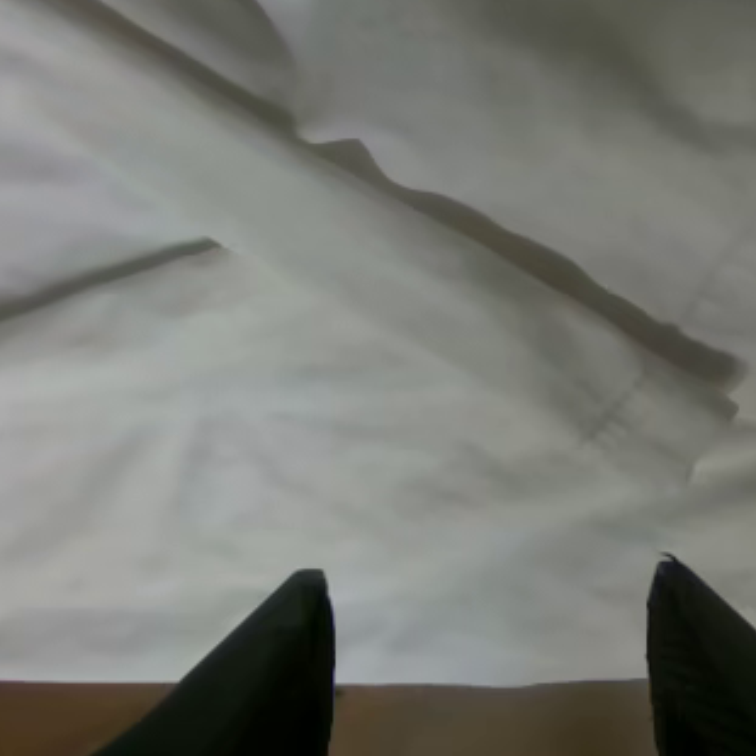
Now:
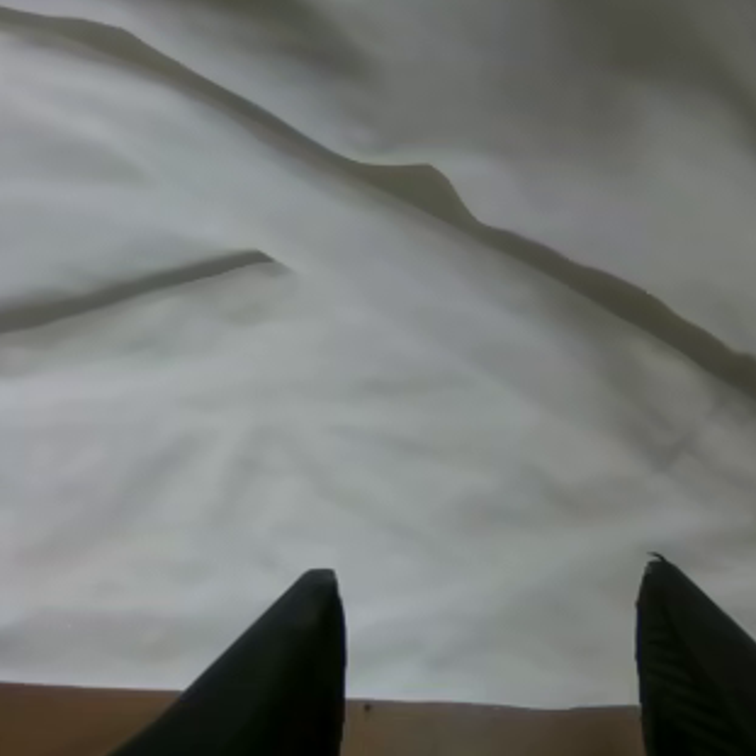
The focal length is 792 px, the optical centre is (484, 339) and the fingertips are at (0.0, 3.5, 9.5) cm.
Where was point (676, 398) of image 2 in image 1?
[603, 367]
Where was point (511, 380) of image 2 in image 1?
[445, 357]
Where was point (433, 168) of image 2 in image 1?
[361, 144]
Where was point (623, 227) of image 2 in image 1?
[539, 196]
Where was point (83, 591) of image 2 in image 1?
[55, 589]
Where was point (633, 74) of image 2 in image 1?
[530, 43]
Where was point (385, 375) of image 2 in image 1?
[326, 358]
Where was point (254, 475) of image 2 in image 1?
[208, 465]
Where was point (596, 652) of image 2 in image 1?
[552, 629]
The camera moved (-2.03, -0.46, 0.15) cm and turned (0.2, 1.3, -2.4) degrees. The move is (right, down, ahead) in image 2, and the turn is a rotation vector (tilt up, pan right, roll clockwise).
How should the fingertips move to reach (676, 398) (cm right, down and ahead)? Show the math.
Same point in image 1: (603, 367)
Lens distortion: small
With the camera's turn undone = (603, 367) rotated by (-0.2, -1.3, 2.4) degrees = (583, 374)
Parallax in x = 583 - 676 = -93 px
Pixels from centre = 583 - 484 = 99 px
Depth = (focal length * move right - pixels from centre * move ahead) / parallax = (792 * (-2.03) - 99 * 0.15) / (-93) = (-1607.76 - 14.85) / (-93) = -1622.61 / (-93) = 17.4 cm
Right of the camera = (x - centre x) * depth / focal length = (676 - 484) * 17.4 / 792 = 4.2 cm
Down from the camera = (y - centre y) * depth / focal length = (398 - 339) * 17.4 / 792 = 1.3 cm
From the fingertips = (right, down, depth) - fingertips = (4.2, 1.3, 17.4) - (0.0, 3.5, 9.5) = (4.2, -2.2, 7.9) cm
If I closed now, would that point be between the fingertips? no
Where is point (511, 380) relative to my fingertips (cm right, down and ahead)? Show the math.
Same point in image 1: (445, 357)
Lens distortion: small
With the camera's turn undone = (445, 357) rotated by (-0.2, -1.3, 2.4) degrees = (426, 358)
Parallax in x = 426 - 511 = -85 px
Pixels from centre = 426 - 484 = -58 px
Depth = (focal length * move right - pixels from centre * move ahead) / parallax = (792 * (-2.03) - (-58) * 0.15) / (-85) = (-1607.76 - (-8.7)) / (-85) = -1599.06 / (-85) = 18.8 cm
Right of the camera = (x - centre x) * depth / focal length = (511 - 484) * 18.8 / 792 = 0.6 cm
Down from the camera = (y - centre y) * depth / focal length = (380 - 339) * 18.8 / 792 = 1.0 cm
From the fingertips = (right, down, depth) - fingertips = (0.6, 1.0, 18.8) - (0.0, 3.5, 9.5) = (0.6, -2.5, 9.3) cm
If I closed now, would that point be between the fingertips? no
